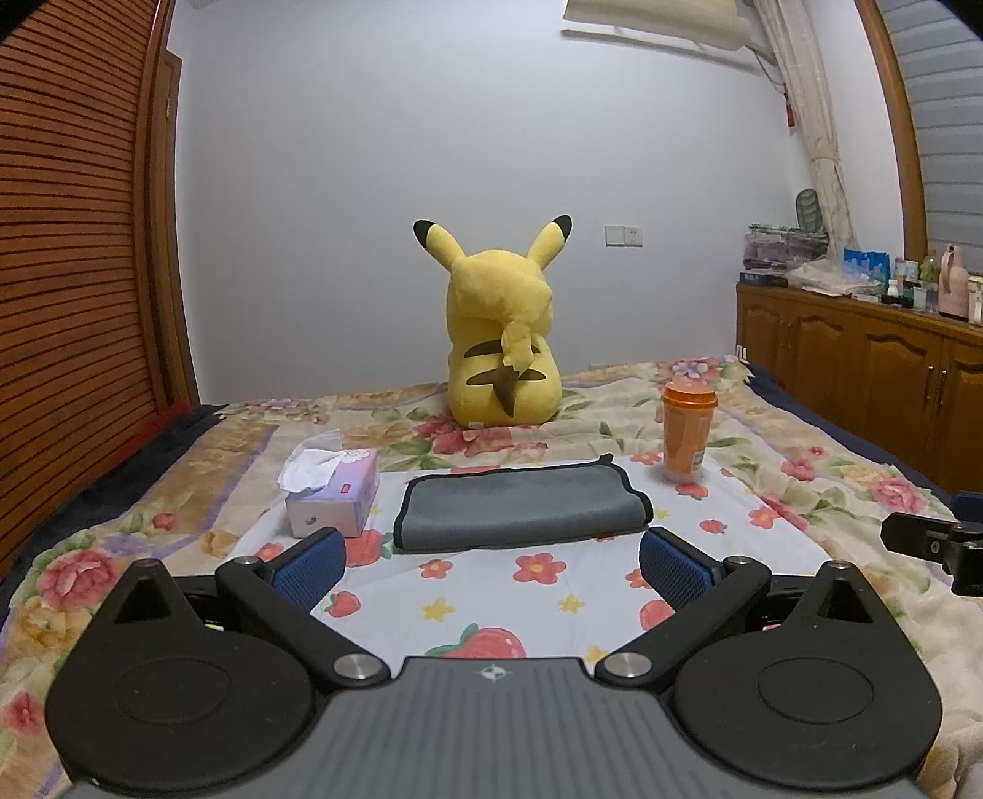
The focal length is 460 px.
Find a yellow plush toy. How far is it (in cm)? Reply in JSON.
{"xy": [499, 298], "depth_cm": 83.0}
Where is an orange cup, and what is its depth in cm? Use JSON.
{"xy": [687, 403], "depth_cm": 57.8}
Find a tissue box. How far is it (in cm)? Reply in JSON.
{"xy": [339, 506], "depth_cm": 51.1}
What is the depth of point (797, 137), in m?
1.56
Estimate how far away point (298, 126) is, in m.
1.50
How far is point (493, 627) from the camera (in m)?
0.38
